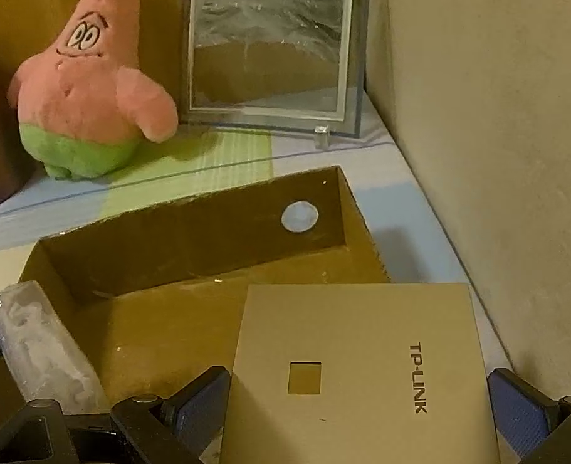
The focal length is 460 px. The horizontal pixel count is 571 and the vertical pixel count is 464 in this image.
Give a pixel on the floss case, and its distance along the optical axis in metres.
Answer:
[42,348], 0.163 metres

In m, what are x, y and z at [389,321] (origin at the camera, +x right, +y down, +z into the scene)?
(0.034, 0.029, 0.149)

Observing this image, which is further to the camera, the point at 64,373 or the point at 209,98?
the point at 209,98

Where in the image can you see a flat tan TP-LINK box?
[354, 323]

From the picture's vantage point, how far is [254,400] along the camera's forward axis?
13.4 cm

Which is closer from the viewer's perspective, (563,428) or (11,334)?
(563,428)

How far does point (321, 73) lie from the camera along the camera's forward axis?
0.429 meters

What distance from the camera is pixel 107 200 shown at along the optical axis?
0.445 m

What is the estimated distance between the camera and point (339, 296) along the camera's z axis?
159 millimetres

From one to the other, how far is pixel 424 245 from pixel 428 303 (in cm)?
18.2

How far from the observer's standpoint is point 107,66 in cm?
43.2

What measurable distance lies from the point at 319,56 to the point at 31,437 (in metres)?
0.410

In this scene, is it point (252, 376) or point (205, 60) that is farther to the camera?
point (205, 60)

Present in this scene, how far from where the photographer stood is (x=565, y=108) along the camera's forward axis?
0.510 ft

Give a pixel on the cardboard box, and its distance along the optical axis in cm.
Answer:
[186, 236], 30.8 cm

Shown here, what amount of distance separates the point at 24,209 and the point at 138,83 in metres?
0.191

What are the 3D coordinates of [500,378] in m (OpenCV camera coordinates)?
(0.060, 0.041, 0.118)

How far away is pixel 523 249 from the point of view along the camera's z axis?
212 mm

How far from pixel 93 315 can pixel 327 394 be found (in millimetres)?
238

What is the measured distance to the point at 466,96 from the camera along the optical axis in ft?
0.843
